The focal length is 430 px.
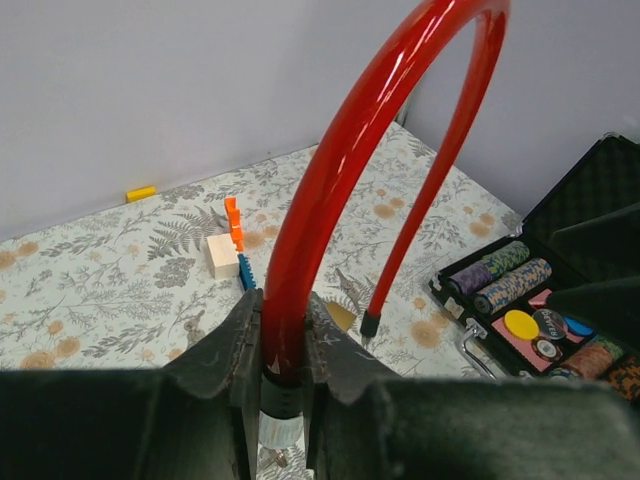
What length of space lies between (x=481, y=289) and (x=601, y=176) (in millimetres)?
268

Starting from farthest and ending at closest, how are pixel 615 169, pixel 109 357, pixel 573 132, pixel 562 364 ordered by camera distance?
1. pixel 573 132
2. pixel 615 169
3. pixel 562 364
4. pixel 109 357

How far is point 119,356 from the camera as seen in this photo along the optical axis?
0.546 metres

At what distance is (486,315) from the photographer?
0.661 metres

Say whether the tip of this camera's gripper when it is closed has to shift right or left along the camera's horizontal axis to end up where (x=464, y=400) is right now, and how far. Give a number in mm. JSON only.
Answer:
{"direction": "right", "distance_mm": 25}

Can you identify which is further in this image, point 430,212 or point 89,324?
point 430,212

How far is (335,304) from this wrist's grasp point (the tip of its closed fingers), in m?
0.505

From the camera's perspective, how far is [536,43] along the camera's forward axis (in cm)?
78.0

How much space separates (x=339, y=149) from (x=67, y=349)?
0.584 metres

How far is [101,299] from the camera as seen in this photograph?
601mm

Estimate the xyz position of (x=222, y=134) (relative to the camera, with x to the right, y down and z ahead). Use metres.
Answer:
(-0.182, -0.196, 0.789)

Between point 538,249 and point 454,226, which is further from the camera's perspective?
point 454,226

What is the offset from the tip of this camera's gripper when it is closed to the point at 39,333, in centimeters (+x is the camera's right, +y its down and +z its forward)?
(-36.6, 10.6, 40.0)

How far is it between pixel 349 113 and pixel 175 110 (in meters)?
0.675

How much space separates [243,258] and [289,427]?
54.4 cm

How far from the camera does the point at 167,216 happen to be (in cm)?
73.4

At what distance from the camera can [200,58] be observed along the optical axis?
0.664 m

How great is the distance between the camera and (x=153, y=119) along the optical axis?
0.682 meters

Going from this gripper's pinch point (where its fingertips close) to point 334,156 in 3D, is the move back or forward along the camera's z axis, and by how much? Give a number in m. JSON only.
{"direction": "back", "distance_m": 0.053}

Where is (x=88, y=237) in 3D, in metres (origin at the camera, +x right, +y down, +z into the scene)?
(-0.379, -0.004, 0.674)

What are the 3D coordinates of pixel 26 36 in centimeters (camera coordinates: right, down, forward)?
(-36.1, -25.1, 50.0)

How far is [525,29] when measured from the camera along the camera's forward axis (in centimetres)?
78.6

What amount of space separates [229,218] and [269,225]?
8.5cm

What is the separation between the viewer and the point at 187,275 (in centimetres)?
65.4

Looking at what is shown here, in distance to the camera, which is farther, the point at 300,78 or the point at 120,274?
the point at 300,78

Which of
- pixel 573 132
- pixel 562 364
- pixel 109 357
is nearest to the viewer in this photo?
pixel 109 357

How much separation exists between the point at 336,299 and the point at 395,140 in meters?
0.487
